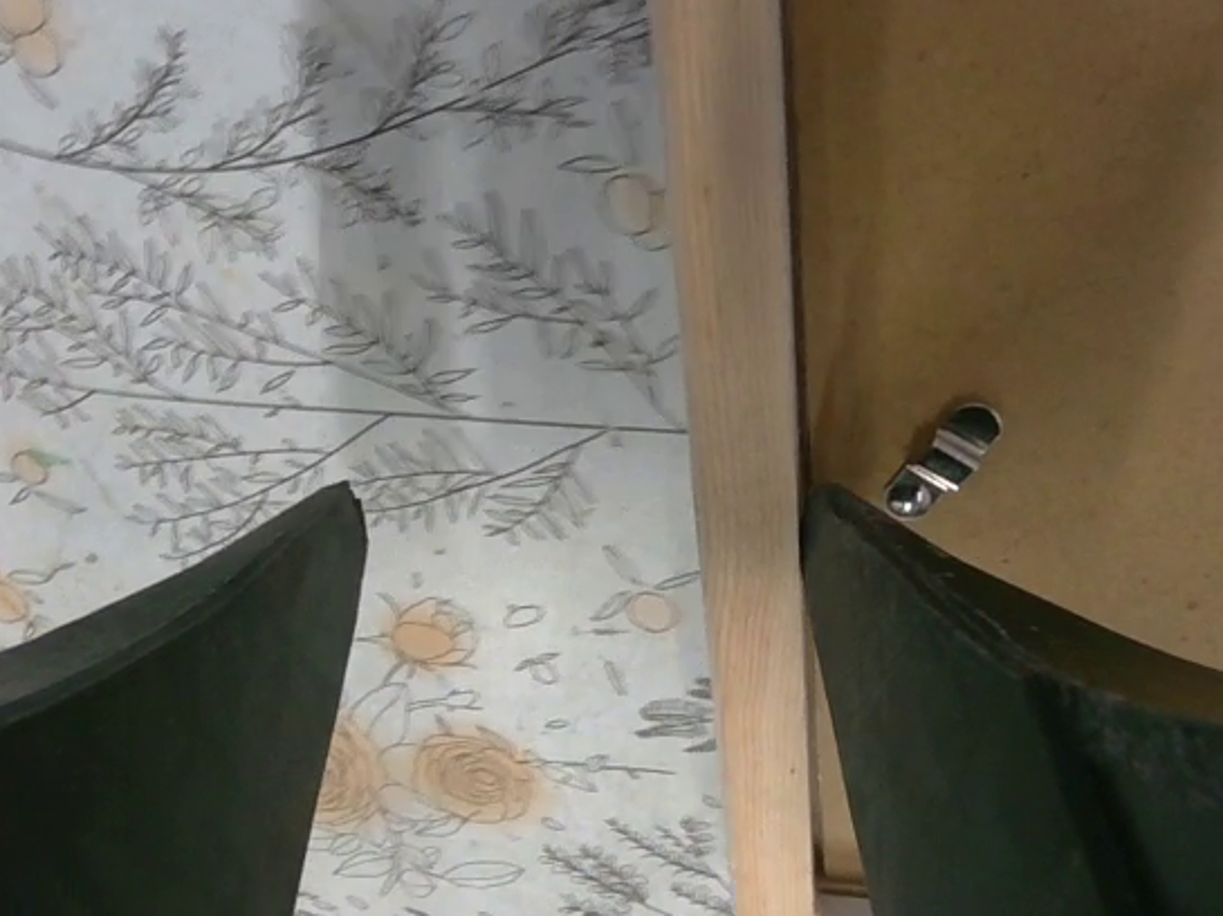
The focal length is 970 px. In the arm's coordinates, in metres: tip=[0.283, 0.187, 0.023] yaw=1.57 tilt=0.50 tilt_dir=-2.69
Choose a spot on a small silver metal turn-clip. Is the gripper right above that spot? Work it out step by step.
Small silver metal turn-clip: at (934, 477)
Where the gripper would land: (607, 445)
Offset right in the image: about 0.054 m
Offset up in the image: about 0.002 m
Image right, in the arm's axes = (cos(yaw), sin(yaw)) = (cos(1.57), sin(1.57)) = (0.001, 1.000)
Image up, in the arm's axes = (-sin(yaw), cos(yaw)) = (-1.000, 0.001)
Move = offset right * image right + offset up * image up = 0.054 * (0.001, 1.000) + 0.002 * (-1.000, 0.001) = (-0.002, 0.054) m
New position = tip + move = (0.283, 0.187) + (-0.002, 0.054) = (0.281, 0.241) m
Distance to move = sqrt((-0.002)^2 + 0.054^2) = 0.054 m
Lined up (within 0.02 m)? 0.054 >= 0.02, so no
